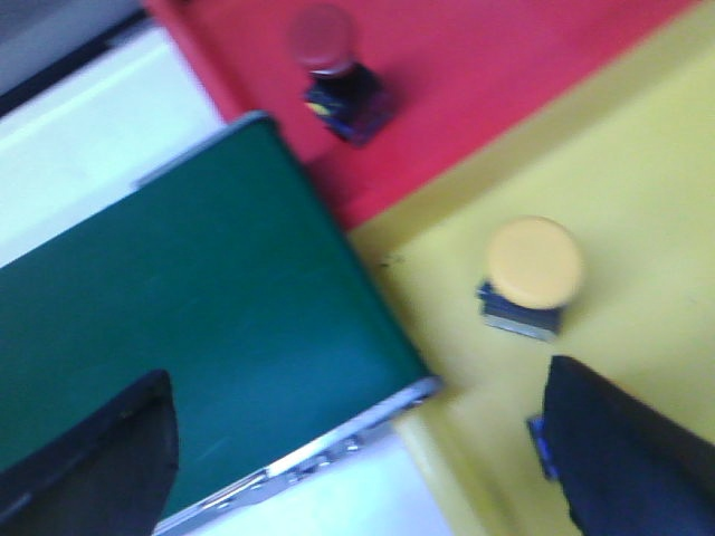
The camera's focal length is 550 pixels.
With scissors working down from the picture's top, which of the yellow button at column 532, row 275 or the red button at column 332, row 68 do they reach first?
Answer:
The red button
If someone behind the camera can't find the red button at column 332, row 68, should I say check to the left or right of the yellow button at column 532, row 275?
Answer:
Left
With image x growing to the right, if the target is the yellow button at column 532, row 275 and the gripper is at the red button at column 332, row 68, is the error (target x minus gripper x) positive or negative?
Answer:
Positive
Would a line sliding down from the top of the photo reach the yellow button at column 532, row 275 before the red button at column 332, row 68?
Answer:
No
